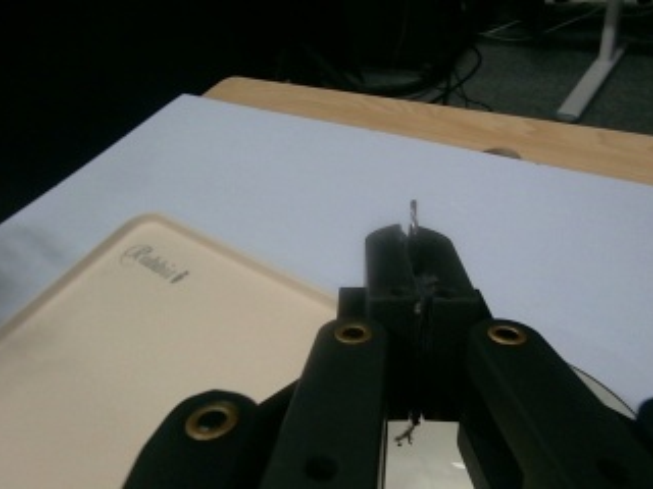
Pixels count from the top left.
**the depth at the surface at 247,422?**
Around 2.3in

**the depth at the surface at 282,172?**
Around 20.9in

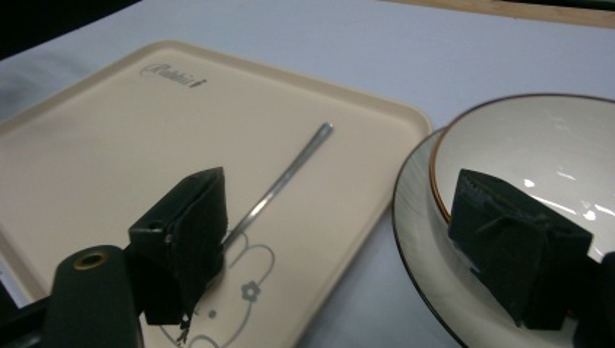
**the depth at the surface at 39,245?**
Around 8.8in

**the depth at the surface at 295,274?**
Around 7.3in

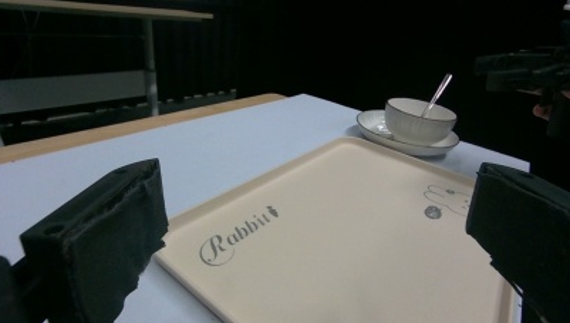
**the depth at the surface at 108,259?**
Around 2.5in

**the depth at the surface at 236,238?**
Around 11.2in

